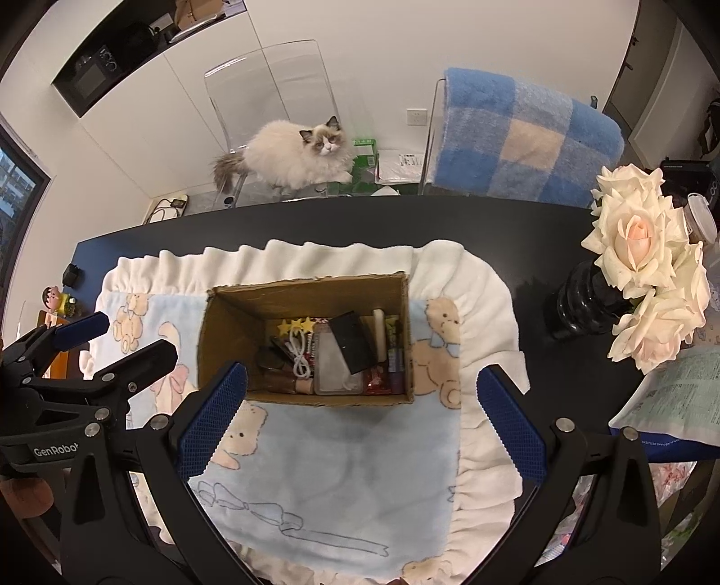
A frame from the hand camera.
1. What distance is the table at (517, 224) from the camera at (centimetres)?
38
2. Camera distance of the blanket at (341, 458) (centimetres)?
29
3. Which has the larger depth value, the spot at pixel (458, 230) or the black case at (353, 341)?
spot at pixel (458, 230)
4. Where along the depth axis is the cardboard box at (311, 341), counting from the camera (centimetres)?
34
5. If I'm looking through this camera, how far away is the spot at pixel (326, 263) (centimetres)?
39
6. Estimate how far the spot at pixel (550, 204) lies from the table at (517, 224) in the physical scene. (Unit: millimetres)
97
